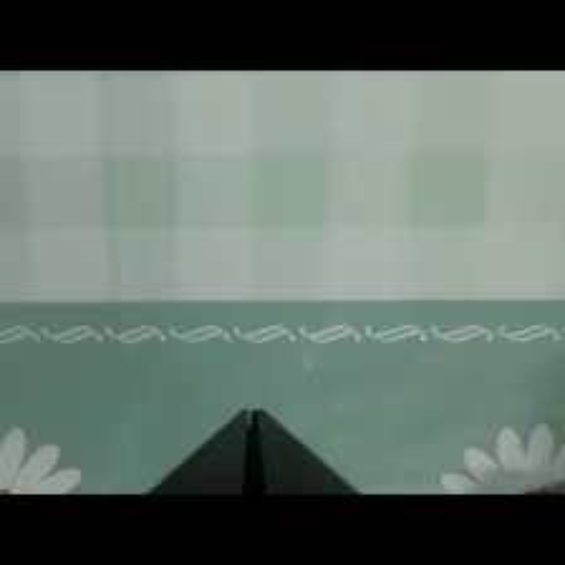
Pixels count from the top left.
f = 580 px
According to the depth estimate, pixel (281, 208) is 0.327 m from the camera.
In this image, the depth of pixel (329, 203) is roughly 0.325 m.
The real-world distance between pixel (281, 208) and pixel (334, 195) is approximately 0.030 m.
